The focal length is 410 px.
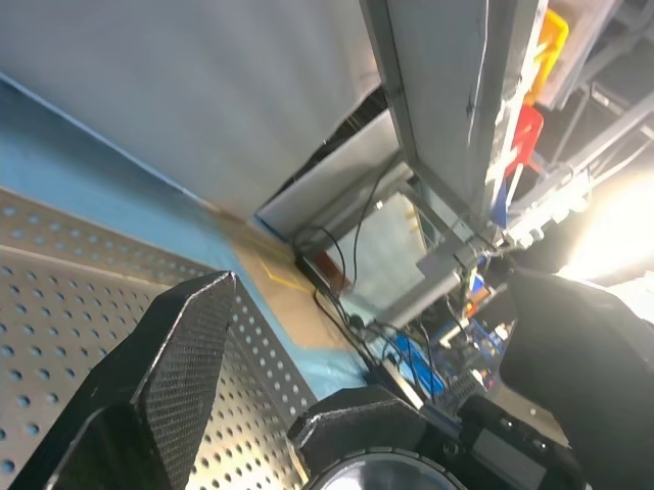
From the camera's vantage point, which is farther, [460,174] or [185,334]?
[460,174]

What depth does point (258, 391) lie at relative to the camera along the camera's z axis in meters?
0.392

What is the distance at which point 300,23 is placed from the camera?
1.859 ft

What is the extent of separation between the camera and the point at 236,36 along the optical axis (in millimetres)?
518

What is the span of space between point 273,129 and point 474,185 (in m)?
0.423

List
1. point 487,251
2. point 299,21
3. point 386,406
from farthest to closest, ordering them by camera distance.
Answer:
1. point 487,251
2. point 299,21
3. point 386,406

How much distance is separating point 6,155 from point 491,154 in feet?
2.021

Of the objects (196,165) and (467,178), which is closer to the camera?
(196,165)

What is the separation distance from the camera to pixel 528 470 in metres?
0.120

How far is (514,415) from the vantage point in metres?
0.132

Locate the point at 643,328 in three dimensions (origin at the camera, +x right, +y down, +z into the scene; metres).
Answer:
(0.058, 0.015, 0.072)

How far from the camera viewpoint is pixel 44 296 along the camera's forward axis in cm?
25.0

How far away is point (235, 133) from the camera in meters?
0.645

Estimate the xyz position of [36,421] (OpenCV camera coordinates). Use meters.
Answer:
(-0.140, 0.083, 0.190)

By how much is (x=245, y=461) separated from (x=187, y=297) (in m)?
0.269

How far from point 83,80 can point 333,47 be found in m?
0.373

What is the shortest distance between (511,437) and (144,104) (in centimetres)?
54.3

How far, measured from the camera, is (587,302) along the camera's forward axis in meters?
0.079

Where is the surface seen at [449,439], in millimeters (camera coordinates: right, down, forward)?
(40, 62, 128)

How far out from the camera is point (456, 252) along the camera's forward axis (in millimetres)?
1009

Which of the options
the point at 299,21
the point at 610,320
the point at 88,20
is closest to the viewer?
the point at 610,320

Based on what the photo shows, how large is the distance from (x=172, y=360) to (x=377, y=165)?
3.669 feet

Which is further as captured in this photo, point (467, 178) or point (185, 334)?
point (467, 178)
